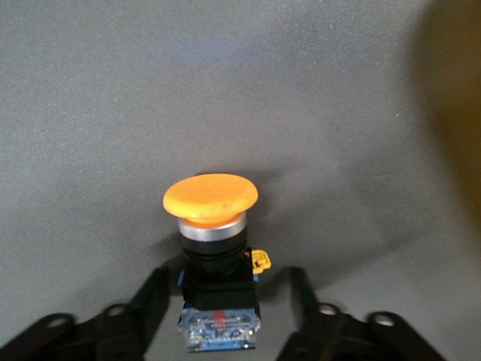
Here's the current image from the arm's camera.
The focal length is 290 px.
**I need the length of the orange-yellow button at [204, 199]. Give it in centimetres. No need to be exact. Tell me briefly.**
Lengthwise, the orange-yellow button at [204, 199] comes in at around 4 cm.

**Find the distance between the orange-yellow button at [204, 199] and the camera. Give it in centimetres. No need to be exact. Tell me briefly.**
Measured from the camera, the orange-yellow button at [204, 199] is 11 cm away.

